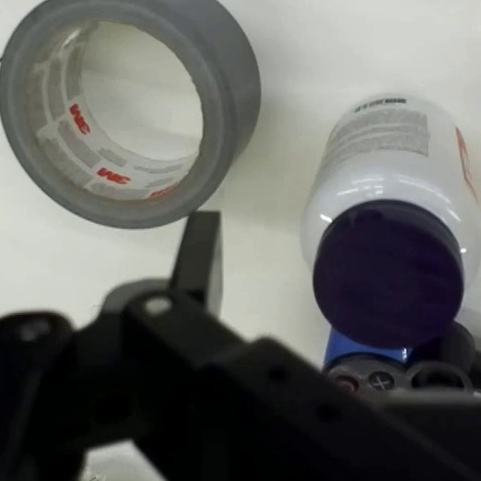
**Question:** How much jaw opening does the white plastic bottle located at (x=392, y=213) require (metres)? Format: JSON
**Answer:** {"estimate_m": 0.058}

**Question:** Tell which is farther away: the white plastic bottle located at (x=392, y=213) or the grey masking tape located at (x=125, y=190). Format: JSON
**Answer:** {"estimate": "grey masking tape"}

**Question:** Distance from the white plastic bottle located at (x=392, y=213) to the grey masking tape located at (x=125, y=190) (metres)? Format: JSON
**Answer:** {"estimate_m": 0.139}

